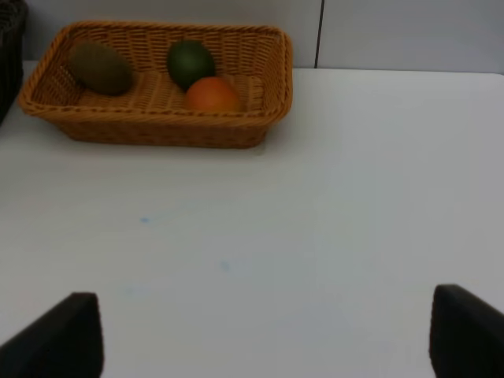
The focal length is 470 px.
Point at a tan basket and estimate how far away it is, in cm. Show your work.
Pixel: (158, 127)
Endpoints: (26, 80), (292, 88)
Span in pixels = √((292 − 26)² + (88 − 80)²) = 266 px
Real span ≈ 29.7 cm
Distance from the camera = focal length × real span / span in pixels = 470 × 29.7 / 266 = 52.5 cm
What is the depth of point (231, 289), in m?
0.428
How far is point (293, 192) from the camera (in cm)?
51.1
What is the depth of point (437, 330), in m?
0.109
